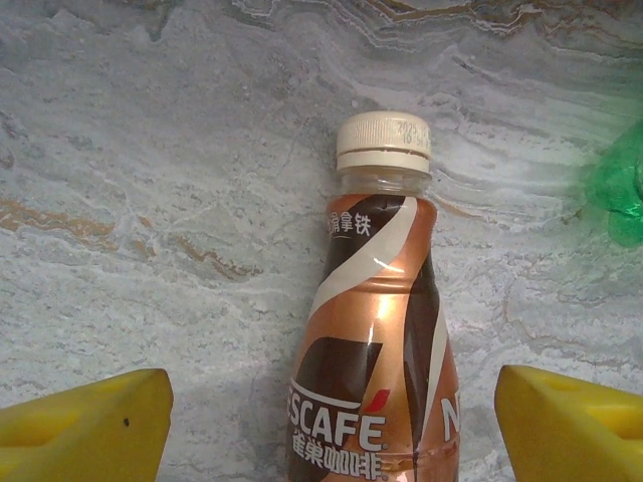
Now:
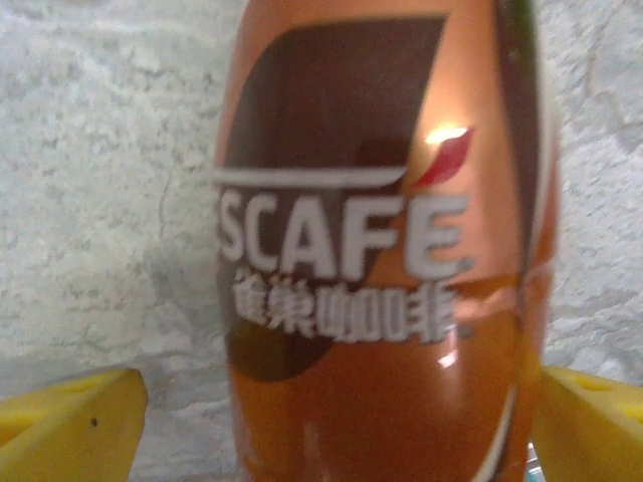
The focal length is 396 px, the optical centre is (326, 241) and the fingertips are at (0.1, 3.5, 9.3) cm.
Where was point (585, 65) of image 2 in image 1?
[502, 306]
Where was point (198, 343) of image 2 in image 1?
[258, 469]
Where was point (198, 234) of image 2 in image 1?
[270, 398]
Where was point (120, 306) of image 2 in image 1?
[216, 441]
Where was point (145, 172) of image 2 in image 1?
[248, 362]
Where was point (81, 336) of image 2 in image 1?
[188, 460]
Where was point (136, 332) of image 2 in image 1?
[221, 459]
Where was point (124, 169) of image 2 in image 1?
[237, 360]
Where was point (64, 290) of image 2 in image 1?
[187, 429]
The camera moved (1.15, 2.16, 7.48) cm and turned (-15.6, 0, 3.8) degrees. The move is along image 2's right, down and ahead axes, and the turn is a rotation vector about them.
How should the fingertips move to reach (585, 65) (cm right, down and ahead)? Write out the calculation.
Same point in image 1: (502, 306)
Lens distortion: small
Corrected for the turn = (502, 306) rotated by (15.6, 0, -3.8) degrees = (502, 186)
Parallax in y = 186 - 65 = 121 px
Pixels from centre = 186 - 241 = -55 px
Depth = (focal length · move down - pixels from centre · move ahead) / parallax = (396 · 2.16 - (-55) · 7.48) / 121 = (855.36 - (-411.4)) / 121 = 1266.76 / 121 = 10.5 cm
Right of the camera = (x - centre x) · depth / focal length = (585 - 326) · 10.5 / 396 = 6.9 cm
Down from the camera = (y - centre y) · depth / focal length = (65 - 241) · 10.5 / 396 = -4.7 cm
Offset = (right, down, depth) - fingertips = (6.9, -4.7, 10.5) - (0.1, 3.5, 9.3) = (6.8, -8.2, 1.2) cm
Would closing now pinch that exact spot? no
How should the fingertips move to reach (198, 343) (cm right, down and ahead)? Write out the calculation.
Same point in image 1: (258, 469)
Lens distortion: small
Corrected for the turn = (258, 469) rotated by (15.6, 0, -3.8) degrees = (276, 346)
Parallax in x = 276 - 198 = 78 px
Pixels from centre = 276 - 326 = -50 px
Depth = (focal length · move right - pixels from centre · move ahead) / parallax = (396 · 1.15 - (-50) · 7.48) / 78 = (455.4 - (-374)) / 78 = 829.4 / 78 = 10.6 cm
Right of the camera = (x - centre x) · depth / focal length = (198 - 326) · 10.6 / 396 = -3.4 cm
Down from the camera = (y - centre y) · depth / focal length = (343 - 241) · 10.6 / 396 = 2.7 cm
Offset = (right, down, depth) - fingertips = (-3.4, 2.7, 10.6) - (0.1, 3.5, 9.3) = (-3.5, -0.8, 1.3) cm
Would closing now pinch that exact spot? maybe
